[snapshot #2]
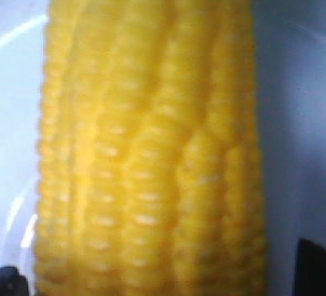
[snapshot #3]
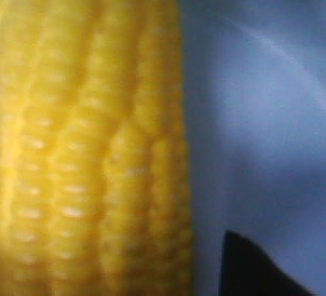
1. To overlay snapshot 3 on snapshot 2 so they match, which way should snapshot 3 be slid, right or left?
right
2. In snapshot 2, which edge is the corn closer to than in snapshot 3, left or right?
right
